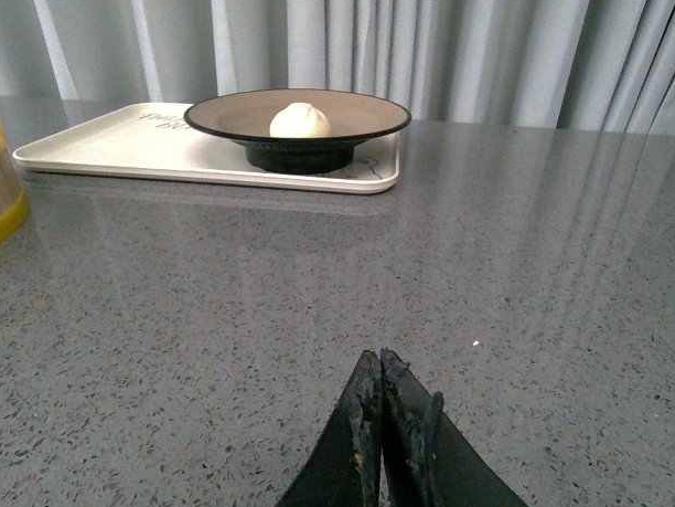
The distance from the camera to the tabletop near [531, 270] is 28.6 centimeters.
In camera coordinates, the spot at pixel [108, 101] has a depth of 74.2 centimeters.
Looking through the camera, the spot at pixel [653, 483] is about 15.6 centimeters away.
